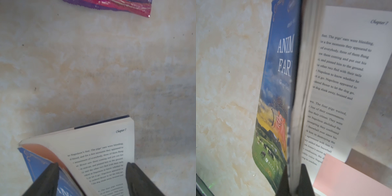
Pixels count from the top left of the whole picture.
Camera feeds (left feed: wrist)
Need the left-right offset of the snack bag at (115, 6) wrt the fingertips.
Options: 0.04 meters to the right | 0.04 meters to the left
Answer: 0.04 meters to the right
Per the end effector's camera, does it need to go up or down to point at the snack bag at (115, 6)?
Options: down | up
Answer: up
